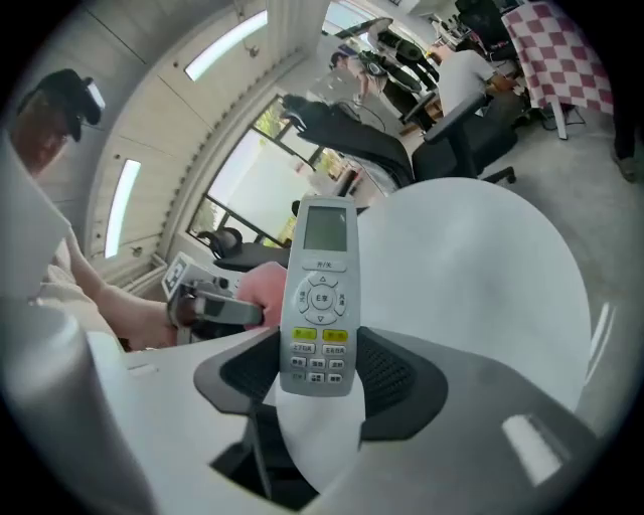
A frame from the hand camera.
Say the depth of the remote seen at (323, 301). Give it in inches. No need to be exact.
4 inches.
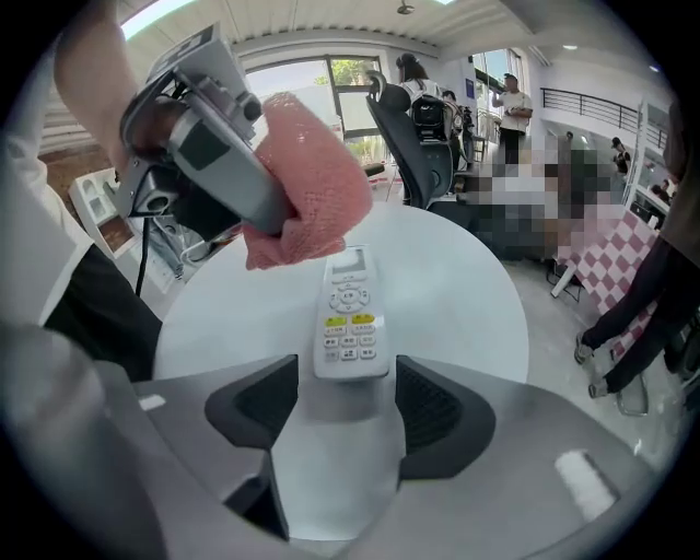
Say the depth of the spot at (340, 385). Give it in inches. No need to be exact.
4 inches.
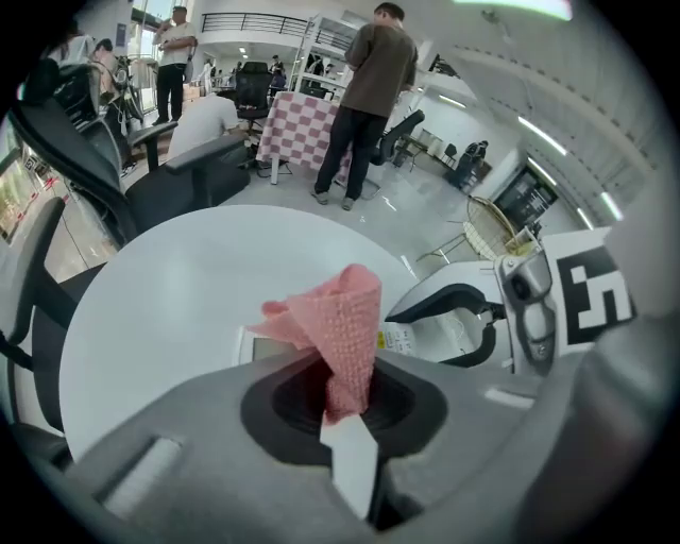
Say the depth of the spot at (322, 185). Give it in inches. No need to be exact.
49 inches.
